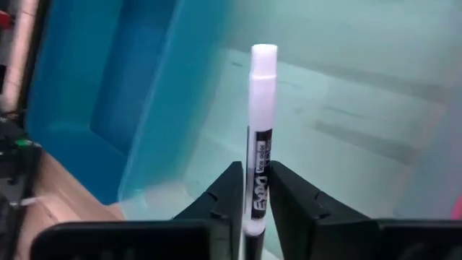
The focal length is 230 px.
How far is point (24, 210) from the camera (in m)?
0.406
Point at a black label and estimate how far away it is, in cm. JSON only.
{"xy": [260, 172], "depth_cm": 9.4}
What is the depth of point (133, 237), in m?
0.036
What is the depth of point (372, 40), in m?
0.165
